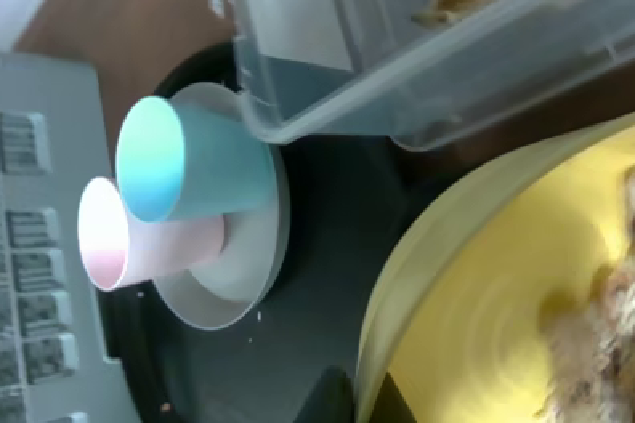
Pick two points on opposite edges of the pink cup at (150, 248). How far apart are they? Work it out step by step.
True size ≈ 9.2 cm
Opposite edges: (77, 225), (195, 263)
Size in pixels = √((195 − 77)² + (263 − 225)²) = 124 px
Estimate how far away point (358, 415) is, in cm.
7.6
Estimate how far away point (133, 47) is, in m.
0.518
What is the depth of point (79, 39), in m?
0.596
